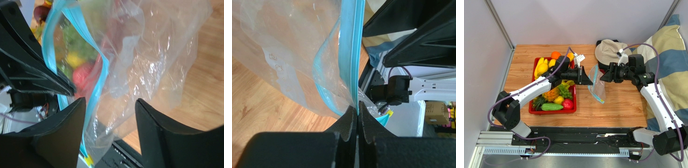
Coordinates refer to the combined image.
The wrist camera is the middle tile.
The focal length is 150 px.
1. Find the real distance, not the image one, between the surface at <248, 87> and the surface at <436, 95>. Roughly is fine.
44 centimetres
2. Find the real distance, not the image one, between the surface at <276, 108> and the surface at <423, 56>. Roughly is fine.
28 centimetres
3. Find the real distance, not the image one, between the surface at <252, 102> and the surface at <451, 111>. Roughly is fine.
394 centimetres
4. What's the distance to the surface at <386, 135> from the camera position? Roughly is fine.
7 centimetres
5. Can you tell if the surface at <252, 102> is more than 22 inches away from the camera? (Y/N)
N
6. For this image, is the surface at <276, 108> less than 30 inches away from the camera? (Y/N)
Y
